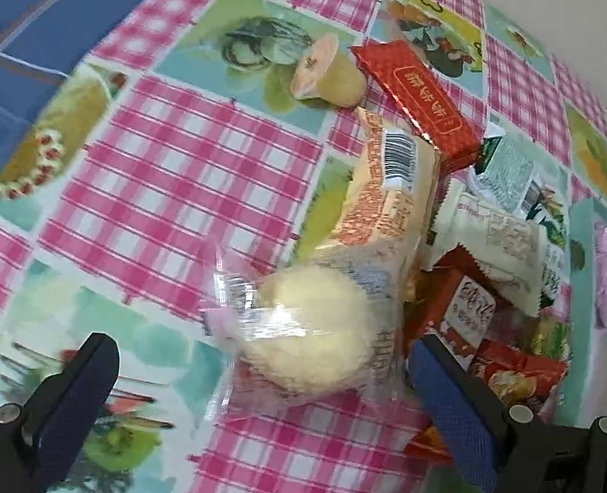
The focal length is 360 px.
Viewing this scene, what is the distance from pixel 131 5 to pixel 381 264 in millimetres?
261

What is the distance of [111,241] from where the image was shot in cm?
16.4

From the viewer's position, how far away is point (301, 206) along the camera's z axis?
0.653ft

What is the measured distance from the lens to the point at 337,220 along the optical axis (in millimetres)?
187

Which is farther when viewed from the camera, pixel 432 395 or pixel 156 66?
pixel 156 66

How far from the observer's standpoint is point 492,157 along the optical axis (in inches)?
8.74

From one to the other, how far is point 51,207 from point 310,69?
0.564 feet

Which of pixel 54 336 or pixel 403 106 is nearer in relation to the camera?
pixel 54 336

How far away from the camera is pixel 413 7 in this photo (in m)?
0.29

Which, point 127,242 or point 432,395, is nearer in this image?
point 432,395

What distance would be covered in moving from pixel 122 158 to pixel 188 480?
17.3 centimetres

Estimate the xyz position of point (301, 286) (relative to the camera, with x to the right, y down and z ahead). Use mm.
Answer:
(-1, 16, 142)

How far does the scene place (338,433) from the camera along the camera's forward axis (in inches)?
6.61

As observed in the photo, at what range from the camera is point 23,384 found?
5.11 inches

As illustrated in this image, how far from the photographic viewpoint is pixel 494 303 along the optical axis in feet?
0.62

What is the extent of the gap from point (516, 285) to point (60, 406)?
0.23 metres

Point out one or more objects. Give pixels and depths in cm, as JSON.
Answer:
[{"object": "red box", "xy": [416, 95], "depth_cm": 23.8}, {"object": "jelly cup", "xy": [325, 72], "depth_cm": 19.1}, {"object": "orange cake packet", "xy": [387, 196], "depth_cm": 17.6}]

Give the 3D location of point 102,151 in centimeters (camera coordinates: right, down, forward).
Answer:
(-11.2, -5.3, 17.6)
